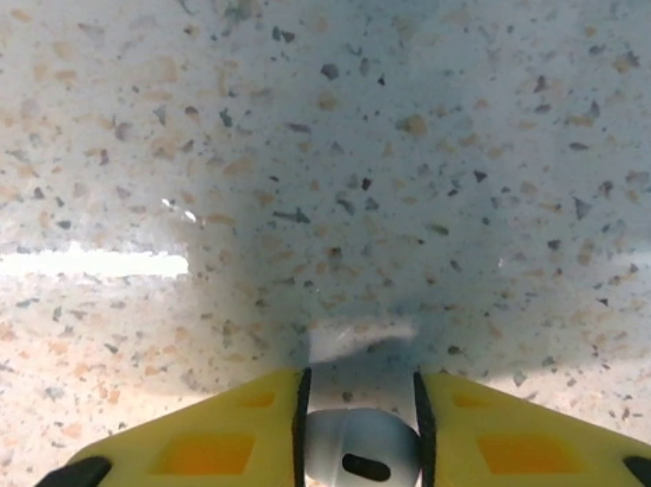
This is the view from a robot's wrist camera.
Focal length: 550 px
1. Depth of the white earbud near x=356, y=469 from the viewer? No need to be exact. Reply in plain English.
From the lens, the white earbud near x=356, y=469 is about 8 cm away.
